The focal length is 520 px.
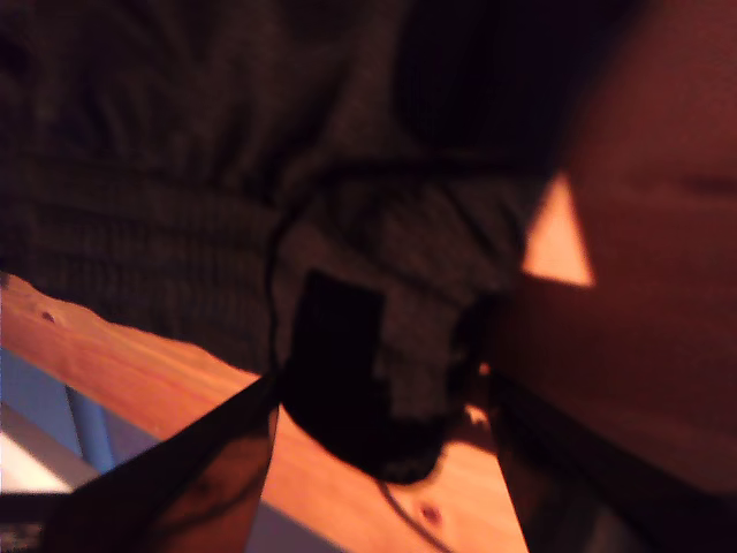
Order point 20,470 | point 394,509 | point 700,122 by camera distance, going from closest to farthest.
1. point 700,122
2. point 394,509
3. point 20,470

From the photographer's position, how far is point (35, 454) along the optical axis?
1.266 feet

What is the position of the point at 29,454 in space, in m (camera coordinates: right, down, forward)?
(-0.255, 0.131, 0.387)

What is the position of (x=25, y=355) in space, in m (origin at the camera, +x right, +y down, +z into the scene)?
(-0.245, 0.055, 0.369)

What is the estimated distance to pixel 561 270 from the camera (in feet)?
0.40

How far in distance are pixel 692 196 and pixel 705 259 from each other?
0.50 inches

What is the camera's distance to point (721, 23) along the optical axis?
0.302 feet

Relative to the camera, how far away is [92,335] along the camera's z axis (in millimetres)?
289

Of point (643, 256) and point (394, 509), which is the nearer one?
point (643, 256)

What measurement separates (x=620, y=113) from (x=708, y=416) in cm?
6.6

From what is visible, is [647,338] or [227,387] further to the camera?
[227,387]

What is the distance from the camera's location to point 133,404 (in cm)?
27.9

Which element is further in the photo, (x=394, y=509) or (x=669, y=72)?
(x=394, y=509)

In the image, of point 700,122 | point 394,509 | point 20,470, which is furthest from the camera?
point 20,470

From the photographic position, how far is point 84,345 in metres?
0.30

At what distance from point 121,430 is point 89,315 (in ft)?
0.23

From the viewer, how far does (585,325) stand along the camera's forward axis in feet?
0.40

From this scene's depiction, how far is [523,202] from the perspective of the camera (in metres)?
0.12

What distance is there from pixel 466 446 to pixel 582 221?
0.239 ft

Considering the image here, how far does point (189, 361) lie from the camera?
0.23 m

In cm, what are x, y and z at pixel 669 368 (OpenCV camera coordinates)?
(6.3, 2.0, 11.2)
